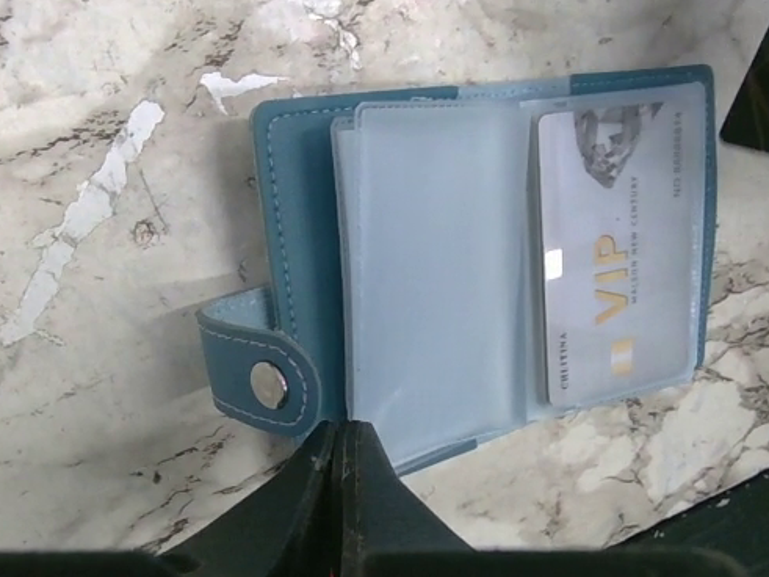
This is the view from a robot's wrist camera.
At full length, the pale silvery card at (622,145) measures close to 3.6 inches.
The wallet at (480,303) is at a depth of 7.3 inches.
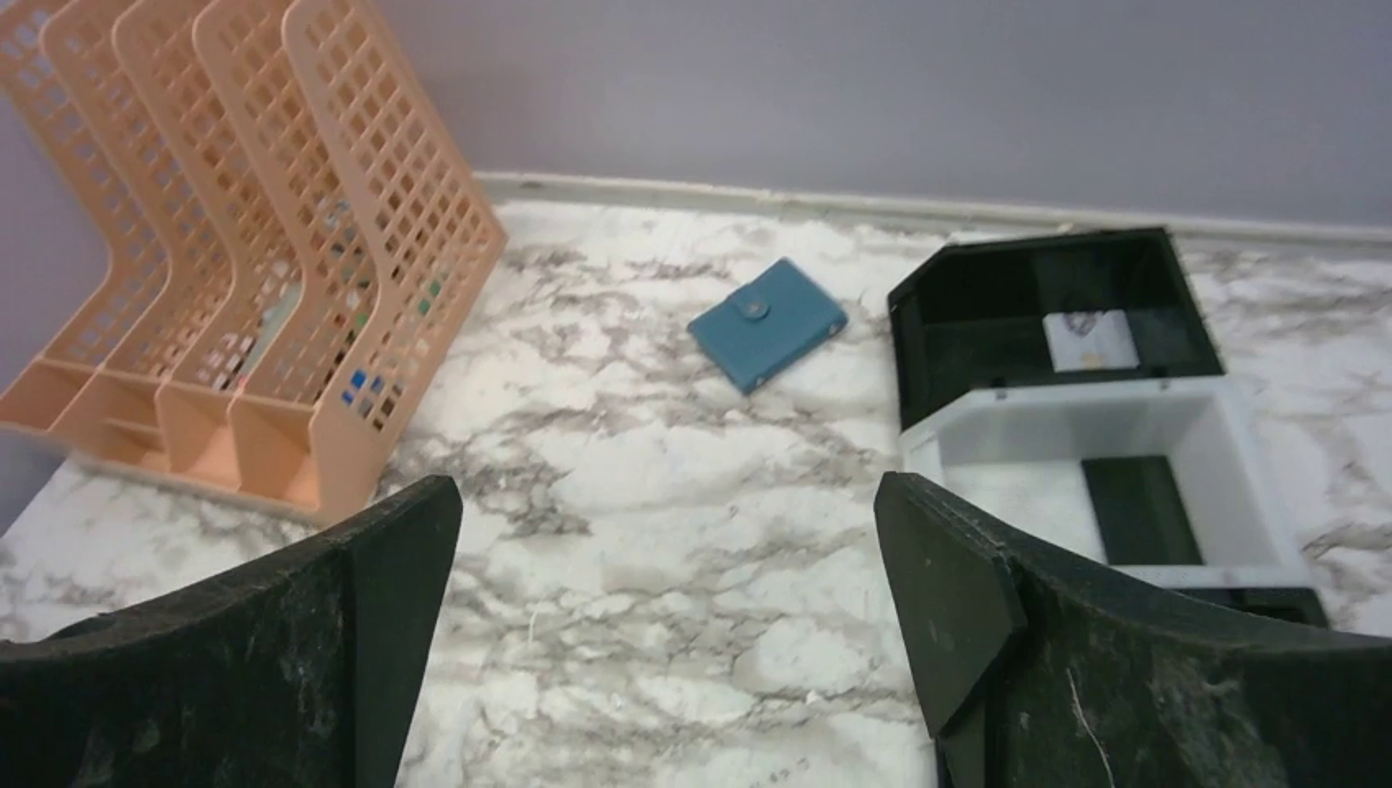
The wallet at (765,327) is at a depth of 22.1 inches.
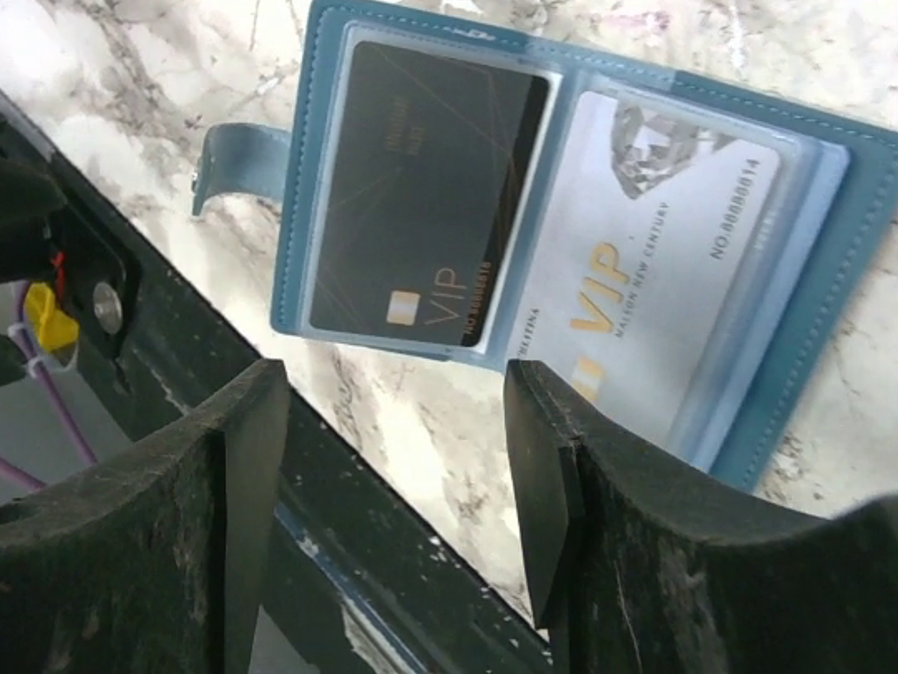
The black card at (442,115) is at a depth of 7.6 inches.
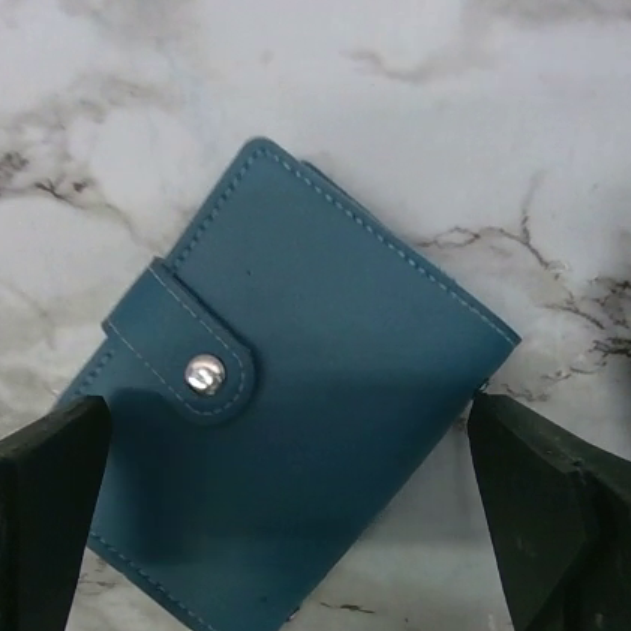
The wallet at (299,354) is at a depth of 6.0 inches.
